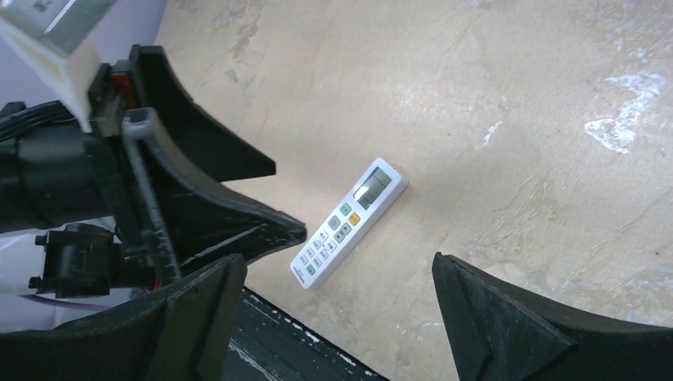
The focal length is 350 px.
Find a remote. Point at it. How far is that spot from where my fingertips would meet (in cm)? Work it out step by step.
Where the fingertips would meet: pixel (338, 256), depth ≈ 14.8 cm
Remote: pixel (382, 184), depth ≈ 31.7 cm
Ahead = object depth − fingertip depth = 31.7 − 14.8 = 16.9 cm
Right of the fingertips ≈ 3.8 cm
Down from the fingertips ≈ -3.6 cm
Total distance = √(ahead² + right² + down²) = √(16.9² + 3.8² + (-3.6)²) = 17.7 cm
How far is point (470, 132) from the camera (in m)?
0.300
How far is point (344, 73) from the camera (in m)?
0.390
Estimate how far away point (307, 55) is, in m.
0.427
